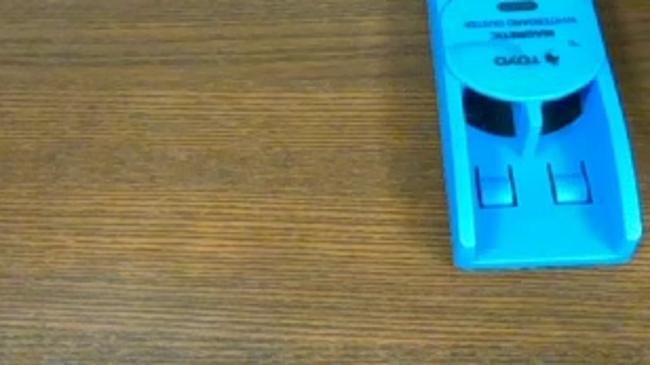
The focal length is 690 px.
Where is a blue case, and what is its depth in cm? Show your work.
Pixel: (543, 186)
Edge pixels: (439, 100), (614, 82)
Apparent size = √((614 − 439)² + (100 − 82)²) = 176 px
True size ≈ 5.3 cm
Depth = focal length × true size ÷ apparent size = 690 × 5.3 ÷ 176 = 20.8 cm
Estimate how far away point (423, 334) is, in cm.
19.7
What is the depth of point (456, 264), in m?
0.207
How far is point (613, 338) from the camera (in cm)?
19.4
